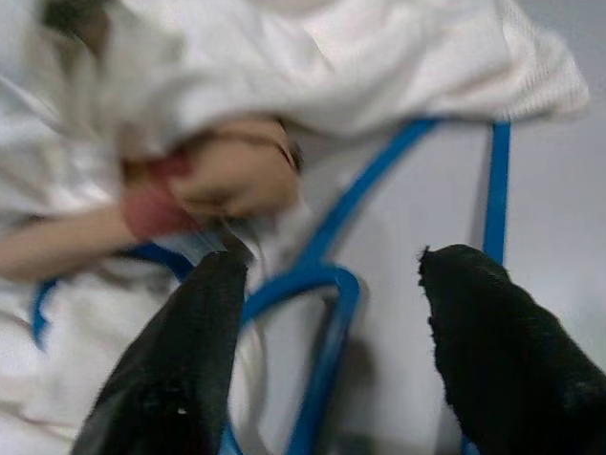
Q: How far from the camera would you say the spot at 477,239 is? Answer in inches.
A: Approx. 6.2 in.
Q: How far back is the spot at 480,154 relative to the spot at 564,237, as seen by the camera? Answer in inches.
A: Approx. 0.9 in.
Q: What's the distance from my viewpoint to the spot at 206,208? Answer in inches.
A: Approx. 4.9 in.
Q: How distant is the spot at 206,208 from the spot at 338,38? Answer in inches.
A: Approx. 4.8 in.
